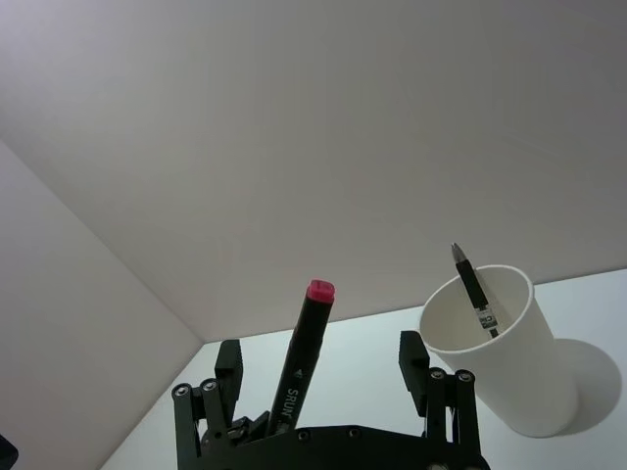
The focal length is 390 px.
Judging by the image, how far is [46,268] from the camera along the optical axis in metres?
0.767

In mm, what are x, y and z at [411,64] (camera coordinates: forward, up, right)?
(336, 150, 88)

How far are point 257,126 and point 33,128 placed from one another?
0.502 m

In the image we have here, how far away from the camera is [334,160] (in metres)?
0.441

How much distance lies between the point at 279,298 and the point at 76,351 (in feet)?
1.433

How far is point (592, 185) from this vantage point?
33.3cm

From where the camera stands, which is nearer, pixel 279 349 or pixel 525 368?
pixel 525 368

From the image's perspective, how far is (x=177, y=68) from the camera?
45.7 centimetres

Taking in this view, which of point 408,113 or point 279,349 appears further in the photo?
point 279,349

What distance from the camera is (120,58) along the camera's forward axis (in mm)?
490

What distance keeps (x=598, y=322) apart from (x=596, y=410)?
3.46 inches

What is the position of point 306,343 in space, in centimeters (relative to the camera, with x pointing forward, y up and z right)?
(18.9, -5.3, -0.2)

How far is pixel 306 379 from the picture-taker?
0.199 metres

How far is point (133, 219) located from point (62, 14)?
361mm

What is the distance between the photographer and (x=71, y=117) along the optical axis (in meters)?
0.622

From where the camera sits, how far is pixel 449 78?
1.084 feet

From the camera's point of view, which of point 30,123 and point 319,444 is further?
point 30,123

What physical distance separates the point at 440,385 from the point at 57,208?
89.5 centimetres

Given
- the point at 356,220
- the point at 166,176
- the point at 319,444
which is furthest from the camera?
the point at 166,176

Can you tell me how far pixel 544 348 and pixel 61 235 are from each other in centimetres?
87.4

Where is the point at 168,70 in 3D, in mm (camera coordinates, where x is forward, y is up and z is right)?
(467, 201, -173)

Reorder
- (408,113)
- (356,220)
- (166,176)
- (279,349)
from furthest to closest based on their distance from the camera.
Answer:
(279,349) → (166,176) → (356,220) → (408,113)

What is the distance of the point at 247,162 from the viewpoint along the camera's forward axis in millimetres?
506
